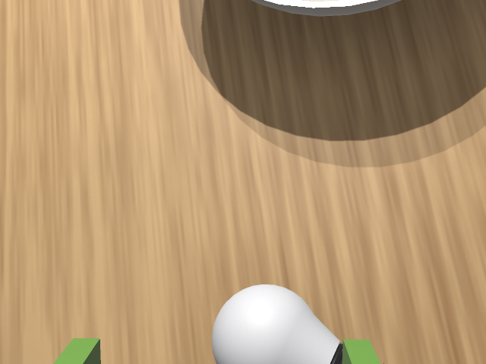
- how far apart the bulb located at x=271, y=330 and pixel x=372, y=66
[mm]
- ~150 mm.
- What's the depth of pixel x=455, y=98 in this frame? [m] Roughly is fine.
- ~0.26 m.
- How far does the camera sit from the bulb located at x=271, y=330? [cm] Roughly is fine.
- ~21 cm.
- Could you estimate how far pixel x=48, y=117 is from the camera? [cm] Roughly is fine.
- ~31 cm.
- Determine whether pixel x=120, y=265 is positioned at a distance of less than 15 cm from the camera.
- No.
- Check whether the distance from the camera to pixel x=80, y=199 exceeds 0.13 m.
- Yes.
